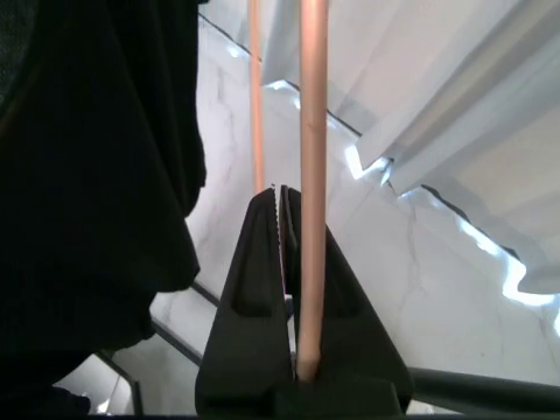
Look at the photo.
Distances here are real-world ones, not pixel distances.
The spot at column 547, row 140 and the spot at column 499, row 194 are 23.2 cm apart.
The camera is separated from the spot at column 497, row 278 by 121.4 cm.
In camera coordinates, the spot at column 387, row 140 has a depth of 108.5 cm.
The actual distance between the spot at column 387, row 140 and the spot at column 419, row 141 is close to 8.2 cm.
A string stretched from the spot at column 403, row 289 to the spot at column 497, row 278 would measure 32.1 cm.
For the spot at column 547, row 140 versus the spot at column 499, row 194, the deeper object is the spot at column 499, row 194.
